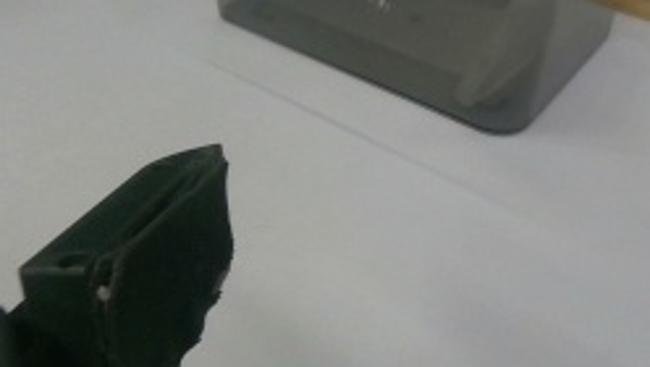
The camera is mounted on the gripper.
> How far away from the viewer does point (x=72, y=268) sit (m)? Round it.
0.06
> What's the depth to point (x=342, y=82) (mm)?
324
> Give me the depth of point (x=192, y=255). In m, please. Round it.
0.08
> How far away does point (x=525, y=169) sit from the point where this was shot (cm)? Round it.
26
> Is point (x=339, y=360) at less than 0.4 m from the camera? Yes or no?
Yes
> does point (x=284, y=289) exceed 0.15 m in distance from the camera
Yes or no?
Yes
